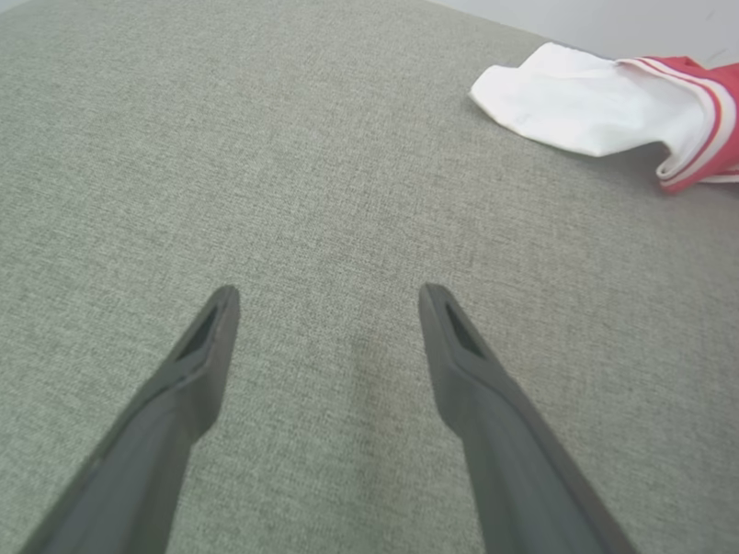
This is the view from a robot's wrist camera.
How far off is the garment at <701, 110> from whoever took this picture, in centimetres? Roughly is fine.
About 21 cm
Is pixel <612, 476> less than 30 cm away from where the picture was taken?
Yes
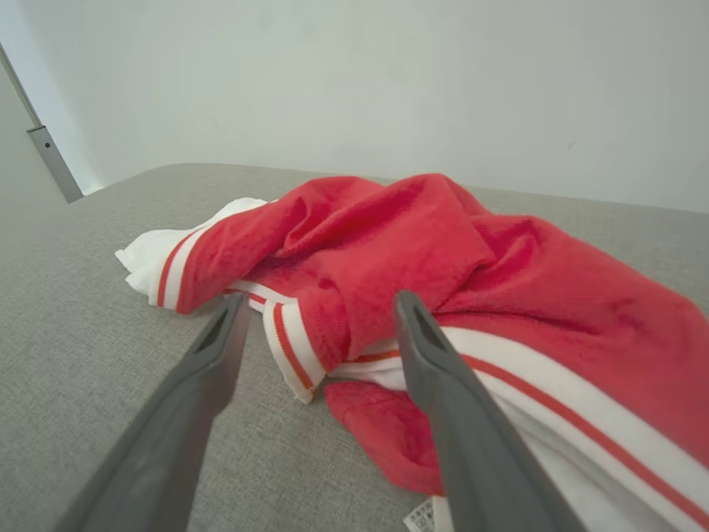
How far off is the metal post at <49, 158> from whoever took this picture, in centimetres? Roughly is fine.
About 90 cm
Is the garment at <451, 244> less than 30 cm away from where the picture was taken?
Yes
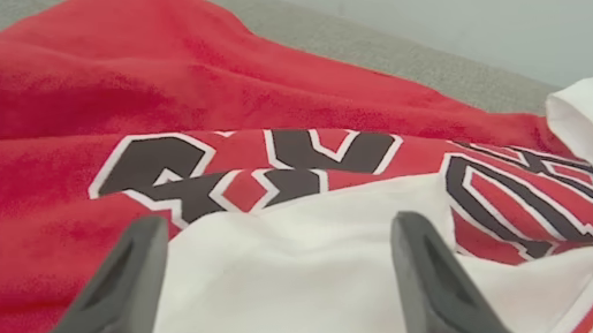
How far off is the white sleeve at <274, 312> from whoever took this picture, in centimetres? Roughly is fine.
About 16 cm
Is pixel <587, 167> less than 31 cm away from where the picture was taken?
Yes
